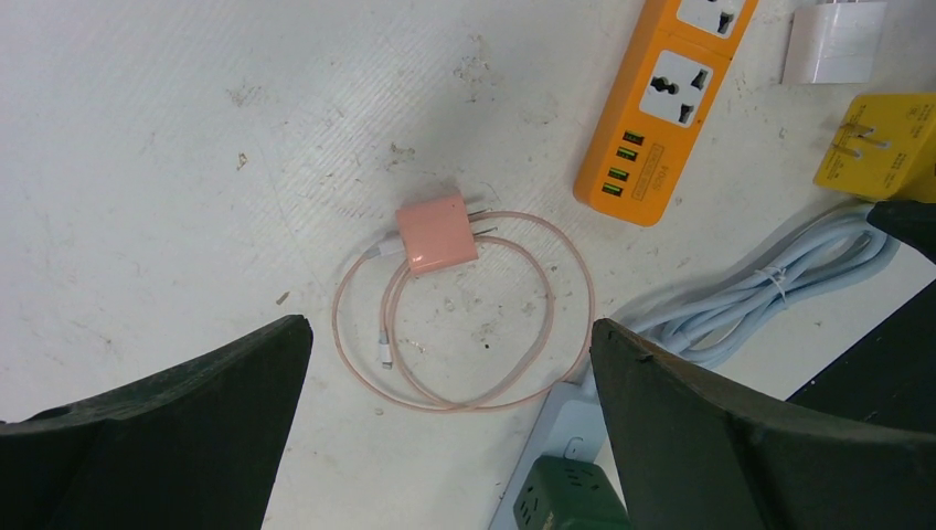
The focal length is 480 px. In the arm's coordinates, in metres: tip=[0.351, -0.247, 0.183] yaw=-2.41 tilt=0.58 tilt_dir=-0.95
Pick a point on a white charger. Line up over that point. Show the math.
White charger: at (840, 24)
Spot straight below the gripper: (441, 227)
Offset right in the image ~ 0.223 m
Offset up in the image ~ 0.115 m
Image right, in the arm's axes = (cos(yaw), sin(yaw)) = (cos(-2.41), sin(-2.41)) = (-0.744, -0.668)
Image up, in the arm's axes = (-sin(yaw), cos(yaw)) = (0.668, -0.744)
Move = offset right * image right + offset up * image up = 0.223 * (-0.744, -0.668) + 0.115 * (0.668, -0.744) = (-0.089, -0.235) m
Goal = tip + move = (0.351, -0.247) + (-0.089, -0.235) = (0.262, -0.482) m
Length of the move = sqrt((-0.089)**2 + (-0.235)**2) = 0.251 m
Lined up to begin with (within 0.02 m)? 0.251 >= 0.02, so no
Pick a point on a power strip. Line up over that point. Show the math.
Power strip: at (690, 30)
Spot straight below the gripper: (441, 227)
Offset right in the image ~ 0.136 m
Offset up in the image ~ 0.109 m
Image right, in the arm's axes = (cos(yaw), sin(yaw)) = (cos(-2.41), sin(-2.41)) = (-0.744, -0.668)
Image up, in the arm's axes = (-sin(yaw), cos(yaw)) = (0.668, -0.744)
Move = offset right * image right + offset up * image up = 0.136 * (-0.744, -0.668) + 0.109 * (0.668, -0.744) = (-0.028, -0.172) m
Goal = tip + move = (0.351, -0.247) + (-0.028, -0.172) = (0.323, -0.419) m
Length of the move = sqrt((-0.028)**2 + (-0.172)**2) = 0.174 m
Lined up to begin with (within 0.02 m)? 0.174 >= 0.02, so no
